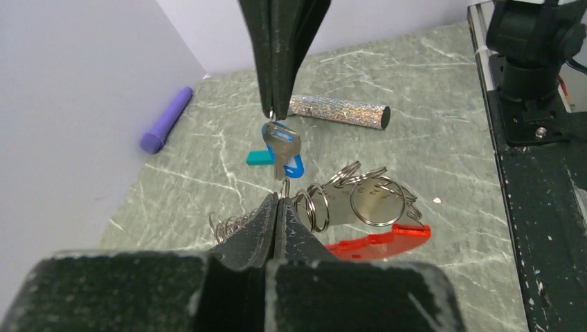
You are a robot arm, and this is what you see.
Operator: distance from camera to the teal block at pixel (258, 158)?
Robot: Maybe 559 mm.
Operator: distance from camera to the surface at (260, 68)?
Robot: Maybe 146 mm.
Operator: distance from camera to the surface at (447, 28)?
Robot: Maybe 607 mm.
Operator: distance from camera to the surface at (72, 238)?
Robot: Maybe 575 mm.
